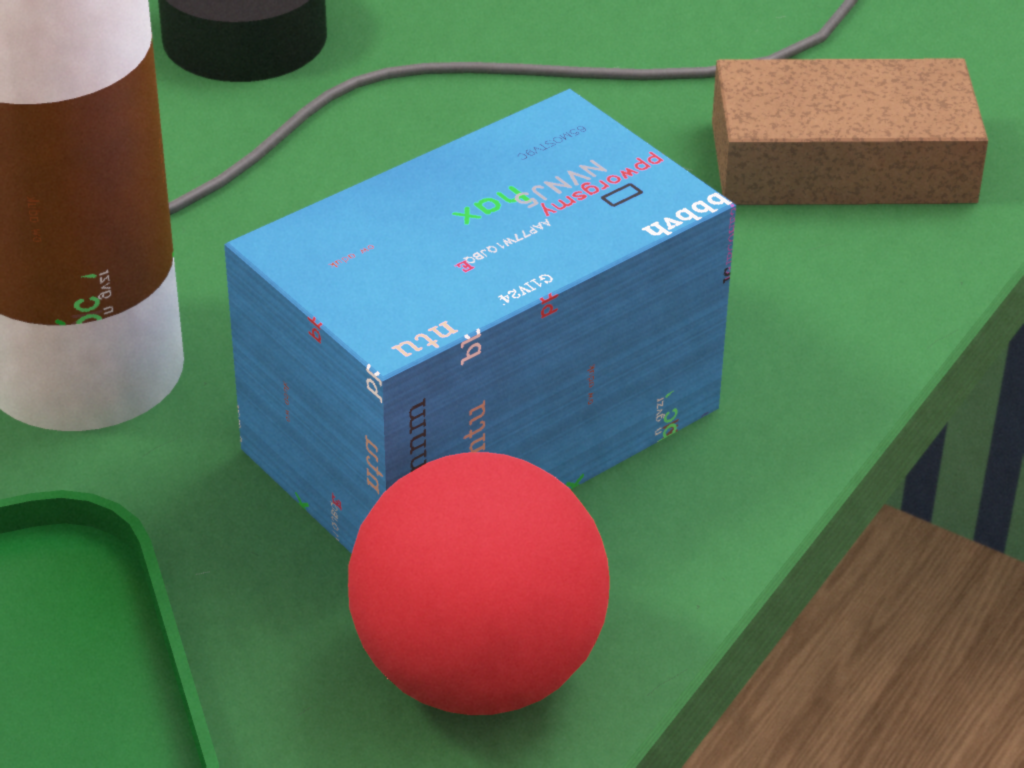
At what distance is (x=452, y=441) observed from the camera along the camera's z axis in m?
0.663

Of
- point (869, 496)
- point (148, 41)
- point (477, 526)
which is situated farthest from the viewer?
point (869, 496)

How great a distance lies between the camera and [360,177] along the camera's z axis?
825mm

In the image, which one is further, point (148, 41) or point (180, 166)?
point (180, 166)

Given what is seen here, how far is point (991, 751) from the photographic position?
1494 millimetres

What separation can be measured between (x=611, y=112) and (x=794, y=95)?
7.0cm

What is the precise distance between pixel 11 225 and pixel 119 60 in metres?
0.058

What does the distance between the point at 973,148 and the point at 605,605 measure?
0.821 feet

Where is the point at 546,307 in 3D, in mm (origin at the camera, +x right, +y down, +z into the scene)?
(9, -20, 658)

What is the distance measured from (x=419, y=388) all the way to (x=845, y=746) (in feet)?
2.983

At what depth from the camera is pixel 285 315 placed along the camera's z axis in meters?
0.661

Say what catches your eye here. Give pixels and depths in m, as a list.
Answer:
- box (847, 131): 0.801 m

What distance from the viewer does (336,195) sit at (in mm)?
689

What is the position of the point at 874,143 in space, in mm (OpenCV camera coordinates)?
(116, -77, 799)

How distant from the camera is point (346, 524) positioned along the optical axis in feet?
2.247

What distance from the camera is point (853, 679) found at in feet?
5.044

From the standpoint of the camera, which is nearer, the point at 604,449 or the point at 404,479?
the point at 404,479

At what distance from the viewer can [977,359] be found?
30.75 inches
